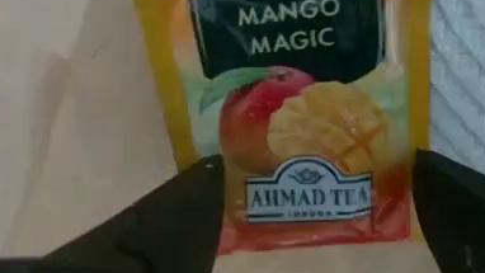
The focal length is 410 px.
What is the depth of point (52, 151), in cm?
10.7
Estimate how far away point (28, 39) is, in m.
0.100
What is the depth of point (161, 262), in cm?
6.4
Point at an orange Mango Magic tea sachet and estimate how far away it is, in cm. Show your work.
Position in the image: (287, 41)
Opposite edges: (165, 116), (428, 91)
Size in the image = √((428 − 165)² + (116 − 91)²) = 264 px
Real size ≈ 5.9 cm
Distance from the camera = focal length × real size / size in the image = 410 × 5.9 / 264 = 9.2 cm
